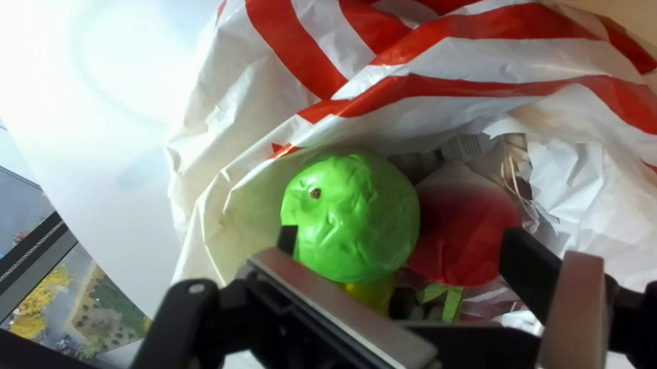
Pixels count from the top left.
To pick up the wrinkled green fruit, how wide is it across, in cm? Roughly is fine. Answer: About 7 centimeters
